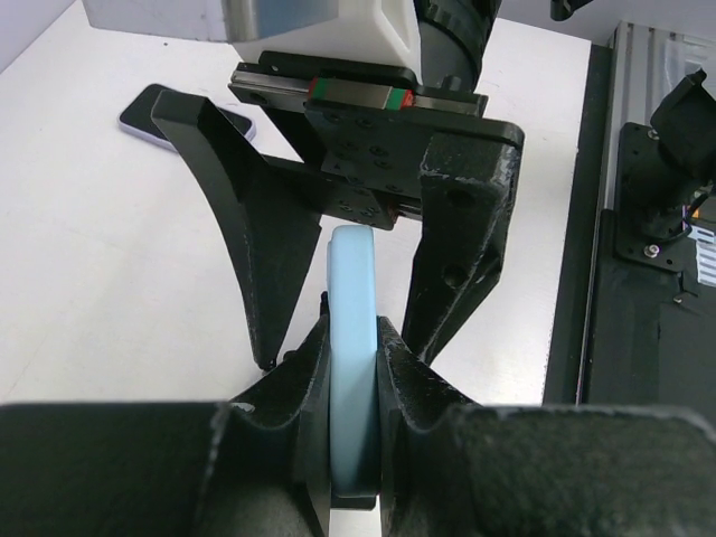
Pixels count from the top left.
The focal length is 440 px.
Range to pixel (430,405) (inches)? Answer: I'd estimate 3.0 inches.
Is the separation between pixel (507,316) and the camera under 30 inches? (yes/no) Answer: Yes
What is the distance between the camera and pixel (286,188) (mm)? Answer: Somewhere near 182 millimeters.
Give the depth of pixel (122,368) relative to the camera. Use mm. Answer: Roughly 388 millimeters.
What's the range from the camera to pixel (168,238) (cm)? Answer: The camera is 44.6 centimeters from pixel (168,238).
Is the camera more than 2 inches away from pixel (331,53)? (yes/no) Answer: Yes
